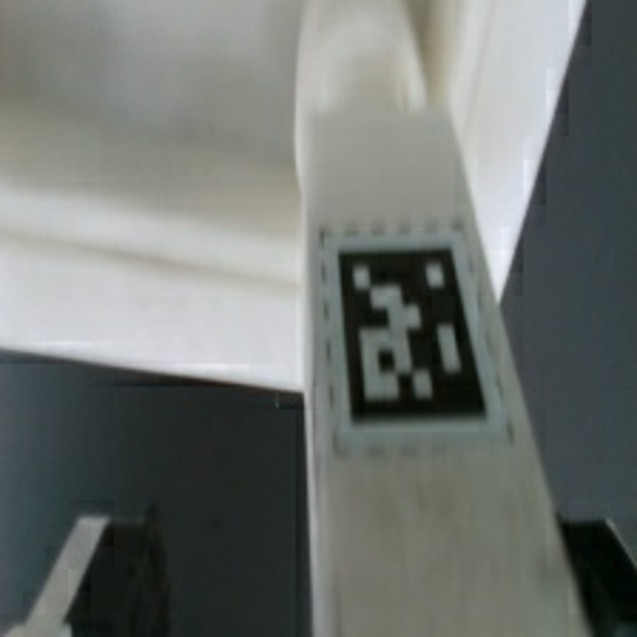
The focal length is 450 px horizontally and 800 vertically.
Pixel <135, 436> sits 20.2 centimeters from the camera.
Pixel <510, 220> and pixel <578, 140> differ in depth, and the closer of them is pixel <510, 220>.
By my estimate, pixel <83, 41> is 13.2 centimeters from the camera.
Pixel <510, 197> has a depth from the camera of 12.5 centimeters.
